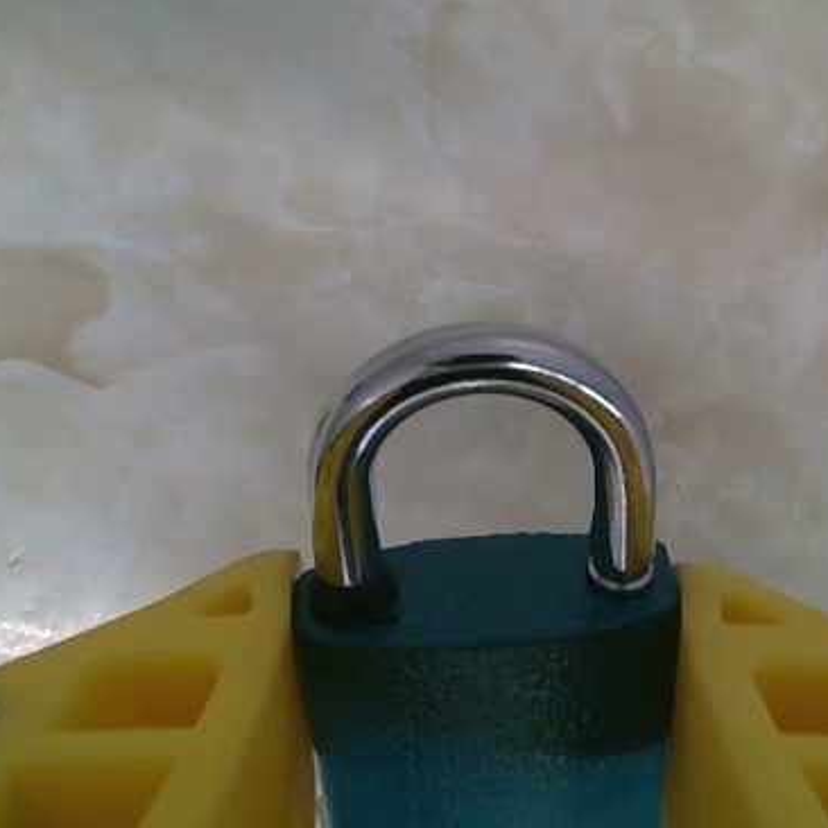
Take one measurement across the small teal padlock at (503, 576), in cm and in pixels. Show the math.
Physical span ~ 3.6 cm
Edges: (304, 576), (675, 576)
Span in pixels = 675 - 304 = 371 px
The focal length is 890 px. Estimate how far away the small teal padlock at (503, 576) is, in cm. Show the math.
Distance from the camera = focal length * physical span / span in pixels = 890 * 3.6 / 371 = 8.6 cm
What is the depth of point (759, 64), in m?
0.237
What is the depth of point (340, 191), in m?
0.197
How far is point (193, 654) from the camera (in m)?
0.072
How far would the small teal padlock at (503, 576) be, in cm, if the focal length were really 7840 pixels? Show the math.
Distance from the camera = focal length * physical span / span in pixels = 7840 * 3.6 / 371 = 76.1 cm
